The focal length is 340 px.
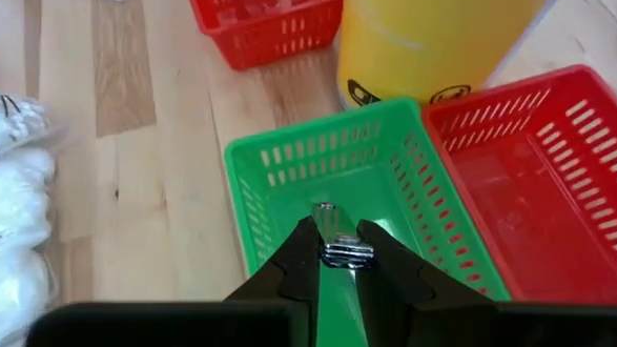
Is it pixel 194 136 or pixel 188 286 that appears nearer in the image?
pixel 188 286

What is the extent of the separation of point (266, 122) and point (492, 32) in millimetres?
157

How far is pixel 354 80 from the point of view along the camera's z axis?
0.720 ft

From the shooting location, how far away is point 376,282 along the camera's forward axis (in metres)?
0.08

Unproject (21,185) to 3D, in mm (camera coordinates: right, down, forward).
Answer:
(-181, 8, 211)

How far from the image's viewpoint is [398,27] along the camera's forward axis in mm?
161

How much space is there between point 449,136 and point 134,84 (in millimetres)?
243

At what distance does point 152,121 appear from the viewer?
10.19 inches

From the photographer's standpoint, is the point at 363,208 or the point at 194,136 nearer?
the point at 363,208

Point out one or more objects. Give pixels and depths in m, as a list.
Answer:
- green basket (283, 172): 0.219 m

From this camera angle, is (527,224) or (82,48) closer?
(527,224)

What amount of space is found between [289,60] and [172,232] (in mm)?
162

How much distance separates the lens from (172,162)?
24.5 centimetres

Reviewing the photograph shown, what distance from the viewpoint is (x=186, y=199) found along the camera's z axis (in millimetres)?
234

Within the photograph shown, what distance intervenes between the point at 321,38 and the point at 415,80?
113 mm

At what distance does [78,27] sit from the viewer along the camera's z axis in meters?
0.30

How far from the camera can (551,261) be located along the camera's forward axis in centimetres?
21.5

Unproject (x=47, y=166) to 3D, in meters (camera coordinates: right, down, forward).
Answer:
(-0.182, -0.005, 0.234)
